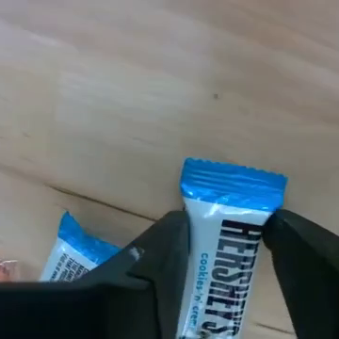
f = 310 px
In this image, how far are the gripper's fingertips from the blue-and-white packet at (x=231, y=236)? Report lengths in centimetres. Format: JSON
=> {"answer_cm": 1.1}
